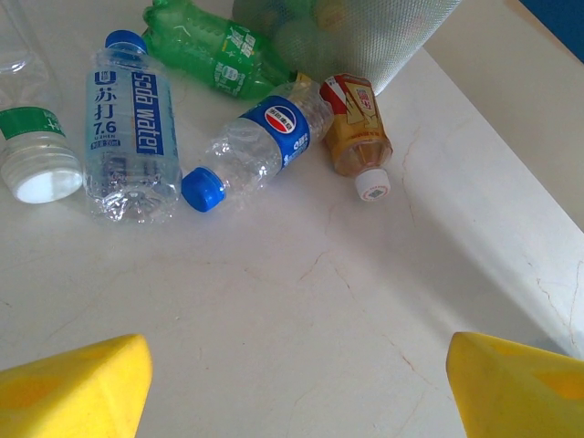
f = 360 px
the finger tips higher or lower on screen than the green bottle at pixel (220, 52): lower
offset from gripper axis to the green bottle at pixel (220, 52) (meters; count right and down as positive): [-0.067, -0.068]
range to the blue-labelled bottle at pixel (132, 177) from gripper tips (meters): 0.163
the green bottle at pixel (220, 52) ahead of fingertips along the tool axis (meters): 0.277
